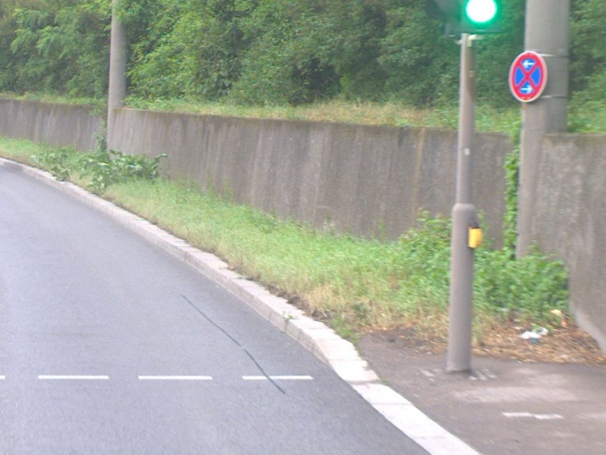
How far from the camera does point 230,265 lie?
23087 mm

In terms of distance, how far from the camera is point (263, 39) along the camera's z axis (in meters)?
38.0

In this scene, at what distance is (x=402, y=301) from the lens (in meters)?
17.6

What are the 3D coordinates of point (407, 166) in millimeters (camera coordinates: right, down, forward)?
(1134, -653, 23712)

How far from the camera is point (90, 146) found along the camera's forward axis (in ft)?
160

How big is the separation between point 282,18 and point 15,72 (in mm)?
39219

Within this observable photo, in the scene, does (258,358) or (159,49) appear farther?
(159,49)

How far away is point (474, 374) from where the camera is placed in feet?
49.0

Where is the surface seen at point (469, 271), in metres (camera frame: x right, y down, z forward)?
(1.35, 0.36, 17.89)

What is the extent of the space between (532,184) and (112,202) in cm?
1836

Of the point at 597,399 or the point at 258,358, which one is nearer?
the point at 597,399

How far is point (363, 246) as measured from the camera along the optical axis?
73.9ft

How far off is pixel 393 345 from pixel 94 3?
35.7 metres

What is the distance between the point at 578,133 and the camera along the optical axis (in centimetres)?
1830

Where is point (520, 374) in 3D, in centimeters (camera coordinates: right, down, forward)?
(148, 100, 1504)

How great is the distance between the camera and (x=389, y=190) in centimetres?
2435

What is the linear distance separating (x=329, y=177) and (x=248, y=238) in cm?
320

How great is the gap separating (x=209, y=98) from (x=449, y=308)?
23.5 metres

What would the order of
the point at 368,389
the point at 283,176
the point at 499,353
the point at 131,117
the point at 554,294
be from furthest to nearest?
the point at 131,117 > the point at 283,176 > the point at 554,294 > the point at 499,353 > the point at 368,389

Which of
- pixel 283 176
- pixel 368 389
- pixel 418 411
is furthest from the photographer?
pixel 283 176

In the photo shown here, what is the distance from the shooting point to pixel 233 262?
23.4m

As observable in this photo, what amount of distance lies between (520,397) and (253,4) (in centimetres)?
2475

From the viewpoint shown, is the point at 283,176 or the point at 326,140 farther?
the point at 283,176
